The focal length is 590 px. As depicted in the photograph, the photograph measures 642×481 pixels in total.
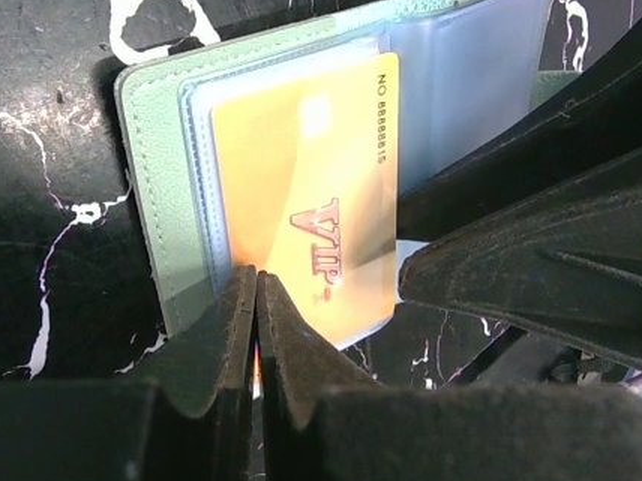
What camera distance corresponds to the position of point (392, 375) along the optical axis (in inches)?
9.19

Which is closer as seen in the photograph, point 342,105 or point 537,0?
point 342,105

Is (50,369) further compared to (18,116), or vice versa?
(50,369)

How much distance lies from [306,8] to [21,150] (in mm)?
78

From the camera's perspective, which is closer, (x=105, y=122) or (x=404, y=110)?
(x=105, y=122)

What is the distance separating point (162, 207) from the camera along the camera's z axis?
0.13 meters

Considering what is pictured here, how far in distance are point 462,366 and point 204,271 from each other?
0.17 meters

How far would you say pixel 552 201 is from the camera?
0.14 metres

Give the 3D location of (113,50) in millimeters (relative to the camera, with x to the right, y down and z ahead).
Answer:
(-42, -39, 115)

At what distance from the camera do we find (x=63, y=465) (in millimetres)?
30

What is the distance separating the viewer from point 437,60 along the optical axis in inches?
6.63

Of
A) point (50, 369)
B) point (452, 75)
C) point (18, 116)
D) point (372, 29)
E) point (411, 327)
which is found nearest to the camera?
point (18, 116)

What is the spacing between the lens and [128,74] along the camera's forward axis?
0.377 ft

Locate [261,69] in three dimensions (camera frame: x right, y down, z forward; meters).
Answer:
(-0.013, -0.039, 0.131)

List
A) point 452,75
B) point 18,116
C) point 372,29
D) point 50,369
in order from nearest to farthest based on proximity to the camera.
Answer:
point 18,116 < point 50,369 < point 372,29 < point 452,75

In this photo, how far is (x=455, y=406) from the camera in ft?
0.11

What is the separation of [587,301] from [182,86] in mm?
114

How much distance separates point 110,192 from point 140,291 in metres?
0.03

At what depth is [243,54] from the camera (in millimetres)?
129

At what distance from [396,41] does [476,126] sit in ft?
0.16

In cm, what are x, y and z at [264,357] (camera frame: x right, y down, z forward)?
(-0.9, 1.8, 8.9)

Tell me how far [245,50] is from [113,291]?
6.3 cm

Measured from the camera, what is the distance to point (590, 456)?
0.03 meters
